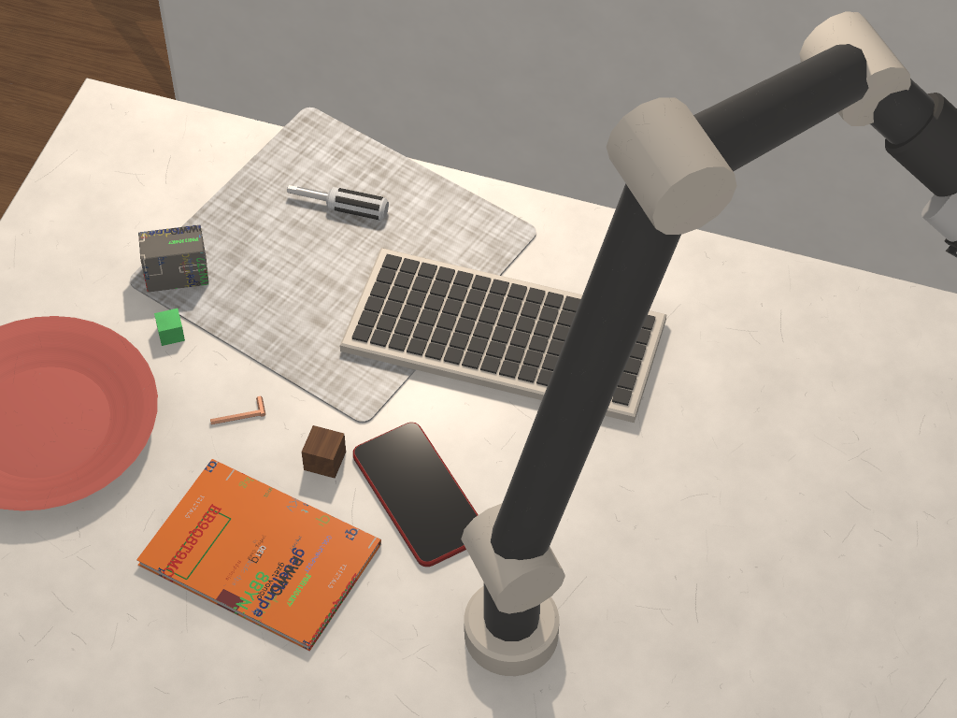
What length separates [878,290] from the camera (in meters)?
2.122

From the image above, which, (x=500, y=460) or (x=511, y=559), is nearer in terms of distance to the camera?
(x=511, y=559)

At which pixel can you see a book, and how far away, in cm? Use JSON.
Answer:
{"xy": [260, 553], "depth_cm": 192.8}

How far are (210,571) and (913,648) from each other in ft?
2.109

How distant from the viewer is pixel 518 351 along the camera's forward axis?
205.3 cm

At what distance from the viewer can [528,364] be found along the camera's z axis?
2045mm

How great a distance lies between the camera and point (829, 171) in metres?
2.348

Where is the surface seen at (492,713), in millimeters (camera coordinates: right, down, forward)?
(13, 313, 1842)

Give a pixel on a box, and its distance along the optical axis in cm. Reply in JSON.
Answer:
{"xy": [173, 258], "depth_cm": 208.2}

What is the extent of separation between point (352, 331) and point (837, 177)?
2.050 feet

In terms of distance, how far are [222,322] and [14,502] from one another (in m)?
0.286

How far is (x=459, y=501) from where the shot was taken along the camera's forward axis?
77.30 inches

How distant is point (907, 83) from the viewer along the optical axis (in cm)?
171.9

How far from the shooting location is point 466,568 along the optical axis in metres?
1.930

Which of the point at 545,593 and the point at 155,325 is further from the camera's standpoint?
the point at 155,325

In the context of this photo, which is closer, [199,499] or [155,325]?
[199,499]

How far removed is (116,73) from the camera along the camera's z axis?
360.2cm

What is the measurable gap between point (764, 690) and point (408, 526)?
0.360 metres

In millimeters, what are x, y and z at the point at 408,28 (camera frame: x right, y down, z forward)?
(-80, -378, 2386)
